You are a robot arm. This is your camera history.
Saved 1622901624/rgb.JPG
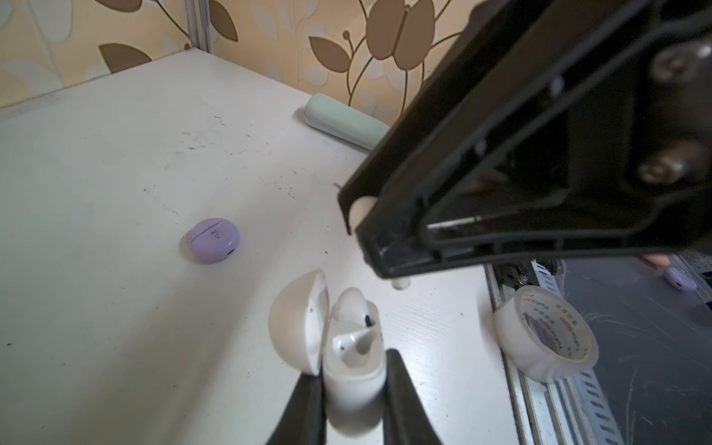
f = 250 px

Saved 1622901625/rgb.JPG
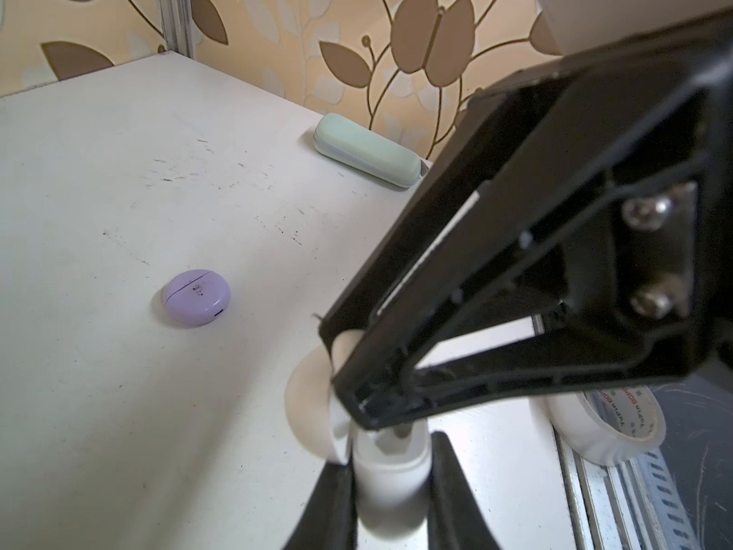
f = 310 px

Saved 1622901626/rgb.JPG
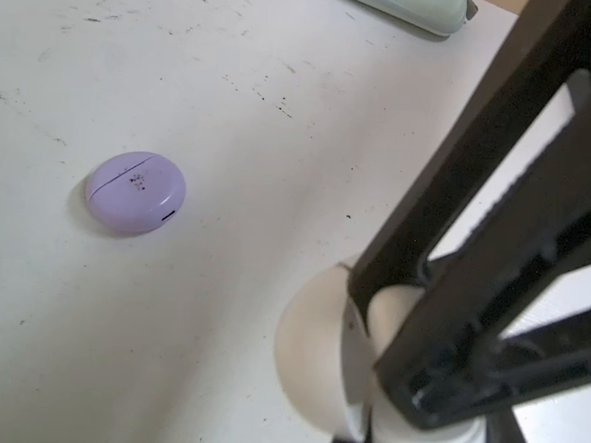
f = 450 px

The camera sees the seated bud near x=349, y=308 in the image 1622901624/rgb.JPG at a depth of 97 millimeters.
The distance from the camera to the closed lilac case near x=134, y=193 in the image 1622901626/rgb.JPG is 295 millimeters.
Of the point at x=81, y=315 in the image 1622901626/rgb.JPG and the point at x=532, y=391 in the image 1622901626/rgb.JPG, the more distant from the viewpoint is the point at x=81, y=315 in the image 1622901626/rgb.JPG.
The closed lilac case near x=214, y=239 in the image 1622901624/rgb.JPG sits 269 millimeters from the camera.
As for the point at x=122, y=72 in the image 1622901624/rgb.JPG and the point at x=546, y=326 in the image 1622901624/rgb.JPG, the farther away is the point at x=122, y=72 in the image 1622901624/rgb.JPG.
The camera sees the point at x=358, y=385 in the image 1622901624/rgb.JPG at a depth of 71 millimeters.
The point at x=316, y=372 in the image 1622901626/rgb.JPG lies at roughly 81 millimeters from the camera.
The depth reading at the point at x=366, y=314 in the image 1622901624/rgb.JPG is 97 millimeters.
